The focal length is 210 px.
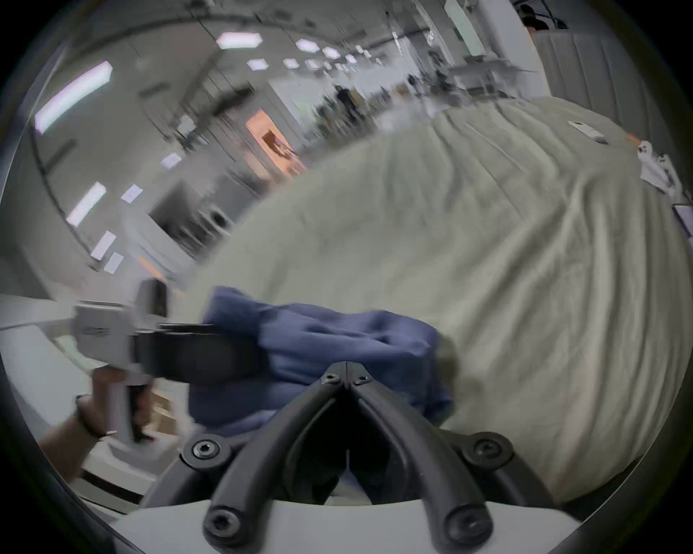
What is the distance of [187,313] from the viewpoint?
0.45 m

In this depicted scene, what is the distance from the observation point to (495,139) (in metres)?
0.27

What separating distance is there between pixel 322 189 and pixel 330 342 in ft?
1.29

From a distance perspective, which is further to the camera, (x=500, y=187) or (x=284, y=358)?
(x=500, y=187)

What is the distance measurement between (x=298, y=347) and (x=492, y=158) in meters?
0.39

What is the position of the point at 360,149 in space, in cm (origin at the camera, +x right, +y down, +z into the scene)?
(3.9, -35.6, 50.2)

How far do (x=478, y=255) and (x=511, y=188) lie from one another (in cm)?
13.2

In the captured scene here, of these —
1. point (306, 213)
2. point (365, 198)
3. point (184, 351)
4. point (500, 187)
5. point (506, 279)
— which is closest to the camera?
point (184, 351)

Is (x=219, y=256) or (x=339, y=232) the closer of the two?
(x=339, y=232)

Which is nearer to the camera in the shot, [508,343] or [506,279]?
[508,343]

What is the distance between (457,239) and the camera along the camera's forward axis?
0.652 ft

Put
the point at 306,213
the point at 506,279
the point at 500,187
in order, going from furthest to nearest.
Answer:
1. the point at 306,213
2. the point at 500,187
3. the point at 506,279

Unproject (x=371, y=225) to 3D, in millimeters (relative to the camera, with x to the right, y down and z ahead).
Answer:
(34, -72, 277)

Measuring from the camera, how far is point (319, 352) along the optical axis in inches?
4.92

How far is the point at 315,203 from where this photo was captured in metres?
0.40

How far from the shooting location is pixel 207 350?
0.13 meters

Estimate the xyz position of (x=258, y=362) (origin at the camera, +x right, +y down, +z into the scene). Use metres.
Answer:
(-0.072, 0.070, 0.148)

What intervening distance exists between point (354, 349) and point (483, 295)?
0.12 m

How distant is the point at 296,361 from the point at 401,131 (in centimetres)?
61.7

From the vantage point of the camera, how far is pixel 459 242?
0.639 feet

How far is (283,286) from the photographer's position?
0.956 feet

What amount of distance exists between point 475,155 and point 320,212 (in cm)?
30.2

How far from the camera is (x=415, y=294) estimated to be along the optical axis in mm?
188
